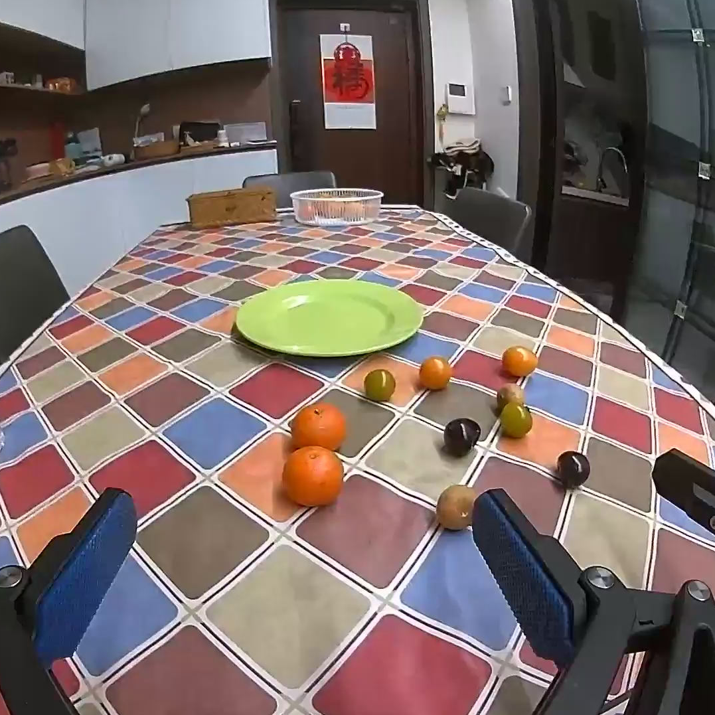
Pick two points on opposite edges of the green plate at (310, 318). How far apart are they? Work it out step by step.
True size ~ 21.6 cm
Edge pixels: (236, 318), (421, 318)
Apparent size = 421 - 236 = 185 px
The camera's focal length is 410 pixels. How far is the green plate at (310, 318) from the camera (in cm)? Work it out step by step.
Depth = focal length * true size / apparent size = 410 * 21.6 / 185 = 47.9 cm
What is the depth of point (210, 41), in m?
1.53
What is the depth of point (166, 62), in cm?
156.8
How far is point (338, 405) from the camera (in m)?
0.35
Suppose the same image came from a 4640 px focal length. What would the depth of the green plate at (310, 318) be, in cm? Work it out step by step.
Depth = focal length * true size / apparent size = 4640 * 21.6 / 185 = 541.8 cm
